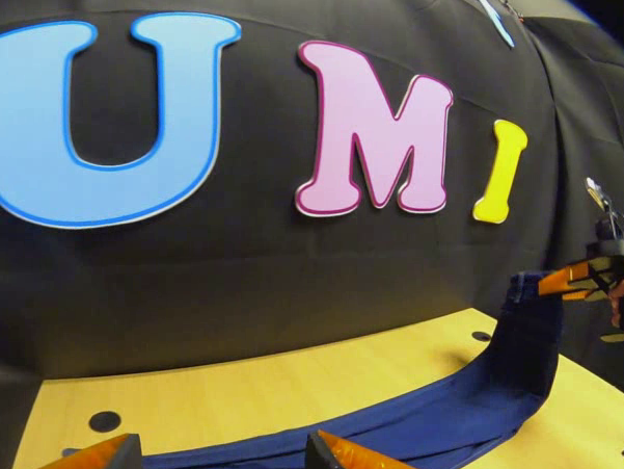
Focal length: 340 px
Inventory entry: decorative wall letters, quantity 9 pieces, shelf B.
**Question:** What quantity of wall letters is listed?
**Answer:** The entry lists 9 pieces.

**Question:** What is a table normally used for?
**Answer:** It gives a flat surface for placing things or working on.

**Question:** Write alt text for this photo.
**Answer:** A gripper lifts one end of a dark blue cloth from a wooden table, with colorful letters on a black backdrop behind.

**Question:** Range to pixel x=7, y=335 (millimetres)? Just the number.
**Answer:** 314

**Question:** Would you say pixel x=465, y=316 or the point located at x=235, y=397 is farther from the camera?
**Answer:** pixel x=465, y=316

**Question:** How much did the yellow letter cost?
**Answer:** Can't tell from the photo.

